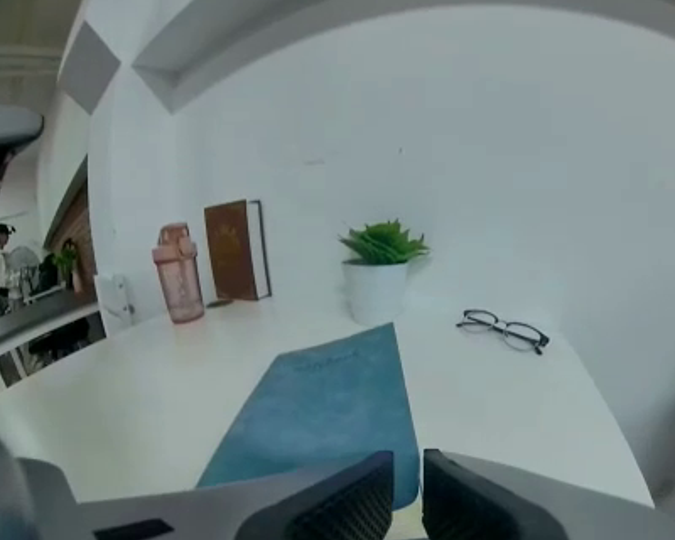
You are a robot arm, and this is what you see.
Input: what depth is the spot at pixel [594, 405] at
1. 14.1 cm
2. 7.8 cm
3. 4.3 cm
Output: 1.
Input: The spot at pixel [441, 424] is how far from the spot at pixel [341, 257]?
1. 62.6 cm
2. 38.4 cm
Output: 2.
Input: Judge whether the spot at pixel [441, 424] lies more than 7 cm away from the camera.
1. Yes
2. No
Output: 1.
Input: Find the distance between the spot at pixel [301, 341] and the spot at pixel [483, 183].
1. 12.5 cm
2. 37.6 cm
3. 21.7 cm
4. 7.2 cm
Output: 2.
